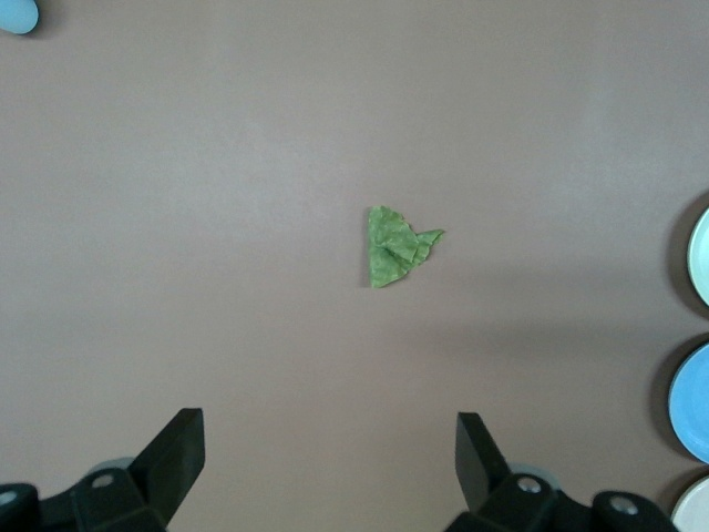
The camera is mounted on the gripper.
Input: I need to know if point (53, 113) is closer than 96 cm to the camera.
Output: yes
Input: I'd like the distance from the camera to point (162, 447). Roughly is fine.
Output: That's 13 cm.
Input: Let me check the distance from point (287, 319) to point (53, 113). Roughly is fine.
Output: About 46 cm.
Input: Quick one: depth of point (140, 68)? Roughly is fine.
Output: The camera is 61 cm from point (140, 68).
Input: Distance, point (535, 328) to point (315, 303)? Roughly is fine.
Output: Estimated: 32 cm.
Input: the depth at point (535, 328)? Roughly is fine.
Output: That's 61 cm.
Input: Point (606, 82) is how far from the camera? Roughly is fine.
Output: 57 cm from the camera.
